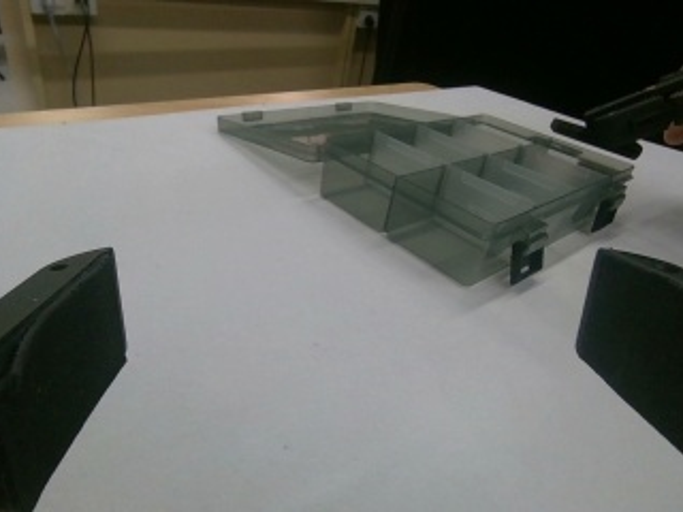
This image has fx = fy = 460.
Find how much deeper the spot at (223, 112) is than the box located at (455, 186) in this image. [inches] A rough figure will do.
6
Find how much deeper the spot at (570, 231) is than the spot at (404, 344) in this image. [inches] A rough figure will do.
5
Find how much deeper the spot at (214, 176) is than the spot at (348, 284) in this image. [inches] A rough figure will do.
3
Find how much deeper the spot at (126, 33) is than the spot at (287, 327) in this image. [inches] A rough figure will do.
47
